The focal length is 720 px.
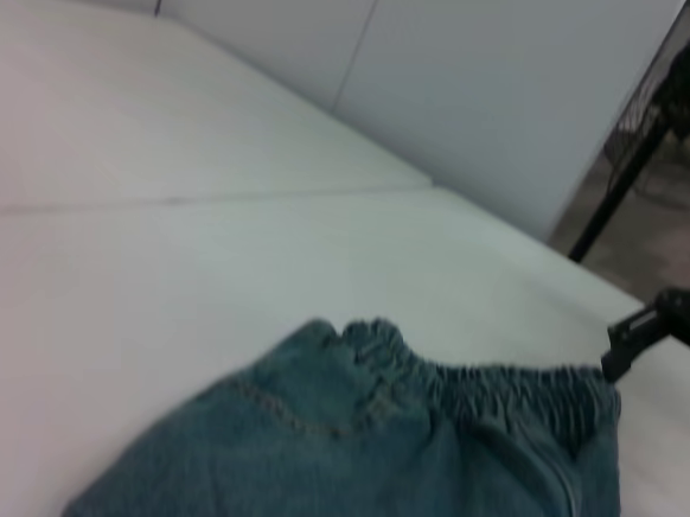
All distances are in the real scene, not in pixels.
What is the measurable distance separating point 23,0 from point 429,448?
32.97 inches

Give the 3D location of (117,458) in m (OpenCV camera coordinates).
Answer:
(-0.102, 0.090, 0.326)

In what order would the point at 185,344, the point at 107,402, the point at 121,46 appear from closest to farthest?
the point at 107,402 → the point at 185,344 → the point at 121,46

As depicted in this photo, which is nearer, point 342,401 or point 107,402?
point 107,402

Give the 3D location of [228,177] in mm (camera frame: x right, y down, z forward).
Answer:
(-110, -77, 679)

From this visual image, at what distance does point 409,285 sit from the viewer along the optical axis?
0.625 meters

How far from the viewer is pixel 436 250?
72.5cm

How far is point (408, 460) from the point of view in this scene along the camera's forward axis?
1.247ft

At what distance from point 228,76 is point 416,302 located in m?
0.550

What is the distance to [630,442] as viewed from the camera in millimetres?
531

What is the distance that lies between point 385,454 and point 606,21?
2.369 feet

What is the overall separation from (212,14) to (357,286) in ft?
2.511

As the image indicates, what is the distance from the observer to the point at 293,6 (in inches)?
43.56

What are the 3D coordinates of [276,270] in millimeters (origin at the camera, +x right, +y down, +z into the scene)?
(-51, 9, 544)

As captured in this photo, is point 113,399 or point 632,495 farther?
point 632,495

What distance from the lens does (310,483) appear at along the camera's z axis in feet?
1.061

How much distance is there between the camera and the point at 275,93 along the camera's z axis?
103.3 cm

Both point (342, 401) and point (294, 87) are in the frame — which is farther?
point (294, 87)

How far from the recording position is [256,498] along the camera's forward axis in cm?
30.5

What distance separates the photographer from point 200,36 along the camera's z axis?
1168mm

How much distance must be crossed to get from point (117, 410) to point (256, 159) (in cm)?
43.9

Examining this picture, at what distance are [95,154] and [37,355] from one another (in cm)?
28.1

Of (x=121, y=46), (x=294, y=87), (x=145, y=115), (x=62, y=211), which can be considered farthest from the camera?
(x=294, y=87)
